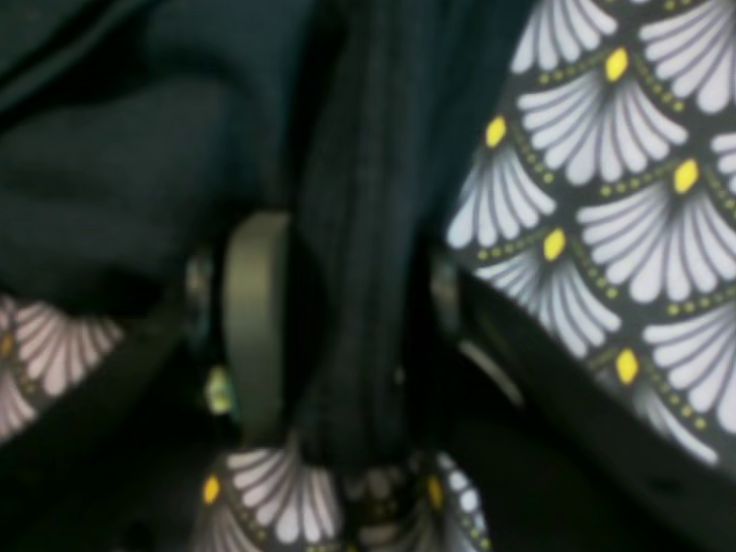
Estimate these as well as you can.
Prompt: Give an estimate of the distance between the spot at pixel (648, 291) and the spot at pixel (708, 183).
A) 2.4 cm
B) 1.2 cm
Response: A

Prompt: what depth is the spot at pixel (648, 291) at
A) 11.1 cm
B) 7.9 cm
Response: A

Prompt: I want to know how far the spot at pixel (626, 304) is from the spot at pixel (541, 136).
A) 3.8 cm
B) 2.6 cm
C) 5.5 cm
D) 1.8 cm
Response: A

Prompt: how far is the spot at pixel (310, 2) from the spot at pixel (245, 185) in real life
A) 8.1 cm
B) 4.1 cm
C) 5.8 cm
Response: B

Prompt: i need the depth for the spot at pixel (708, 183)
A) 11.1 cm
B) 23.3 cm
Response: A

Prompt: Work out how far the spot at pixel (626, 304) is from the camera's viewpoint.
A) 11.2 cm
B) 19.5 cm
Response: A

